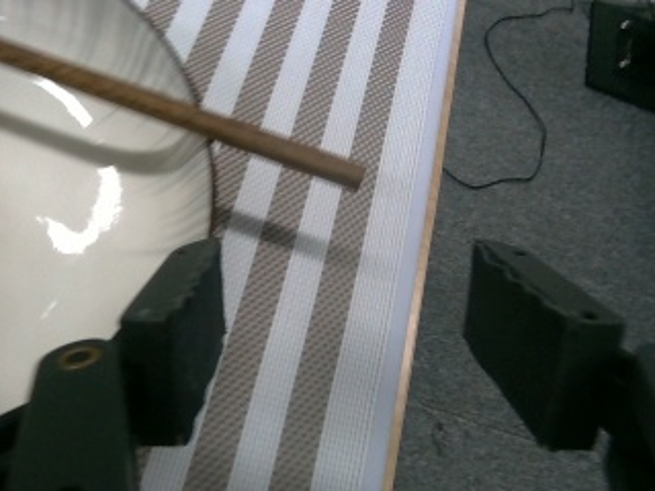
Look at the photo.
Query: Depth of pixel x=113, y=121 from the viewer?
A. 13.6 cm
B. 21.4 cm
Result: A
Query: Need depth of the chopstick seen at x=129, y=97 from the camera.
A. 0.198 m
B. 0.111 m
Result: B
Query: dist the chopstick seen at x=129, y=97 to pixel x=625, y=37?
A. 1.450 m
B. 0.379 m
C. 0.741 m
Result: A
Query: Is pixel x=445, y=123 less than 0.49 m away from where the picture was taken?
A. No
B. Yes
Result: B
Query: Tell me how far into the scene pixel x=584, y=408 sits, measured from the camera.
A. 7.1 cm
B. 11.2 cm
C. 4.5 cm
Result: A
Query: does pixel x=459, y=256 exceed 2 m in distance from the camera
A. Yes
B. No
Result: B
